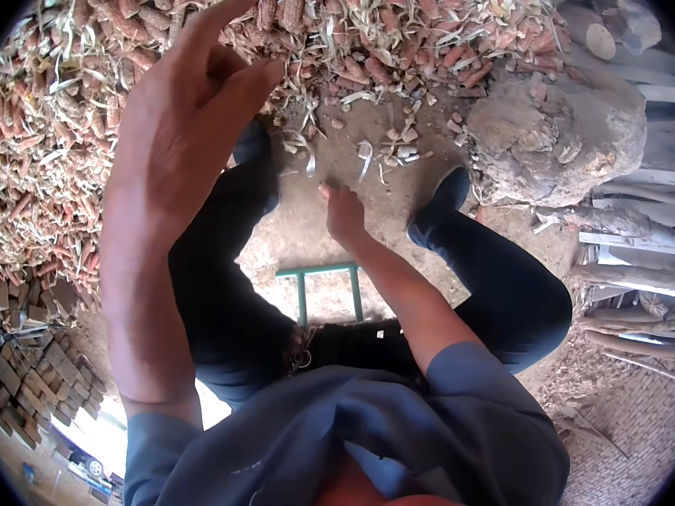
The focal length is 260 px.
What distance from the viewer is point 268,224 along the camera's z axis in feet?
2.355

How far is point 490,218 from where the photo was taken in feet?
2.462

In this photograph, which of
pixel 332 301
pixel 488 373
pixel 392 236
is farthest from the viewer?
pixel 332 301

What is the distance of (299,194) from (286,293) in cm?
31.4

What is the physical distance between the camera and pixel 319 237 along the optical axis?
741 mm

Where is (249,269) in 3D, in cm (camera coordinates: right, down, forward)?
(-26.9, 5.1, 76.5)

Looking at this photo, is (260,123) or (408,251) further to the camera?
(408,251)

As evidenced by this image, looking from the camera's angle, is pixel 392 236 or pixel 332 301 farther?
pixel 332 301

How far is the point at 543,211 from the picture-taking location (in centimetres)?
71.1

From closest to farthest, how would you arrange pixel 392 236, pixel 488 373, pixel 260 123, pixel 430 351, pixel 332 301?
pixel 488 373 < pixel 430 351 < pixel 260 123 < pixel 392 236 < pixel 332 301

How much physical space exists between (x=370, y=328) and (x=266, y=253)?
0.394 meters

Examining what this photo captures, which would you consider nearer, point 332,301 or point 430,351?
point 430,351

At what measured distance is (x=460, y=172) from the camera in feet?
2.147

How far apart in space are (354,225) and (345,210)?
0.139 feet

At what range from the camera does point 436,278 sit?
2.728 ft

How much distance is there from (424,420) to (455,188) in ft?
2.006

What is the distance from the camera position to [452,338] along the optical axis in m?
0.287

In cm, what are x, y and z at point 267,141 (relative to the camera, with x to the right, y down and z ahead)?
(-17.6, -28.1, 59.5)

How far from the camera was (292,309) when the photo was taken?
818 millimetres

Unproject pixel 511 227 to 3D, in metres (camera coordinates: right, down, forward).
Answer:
(0.614, -0.089, 0.764)

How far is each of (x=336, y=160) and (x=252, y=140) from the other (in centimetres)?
22.8

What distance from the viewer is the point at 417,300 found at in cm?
36.3

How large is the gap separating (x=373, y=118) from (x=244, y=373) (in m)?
0.641
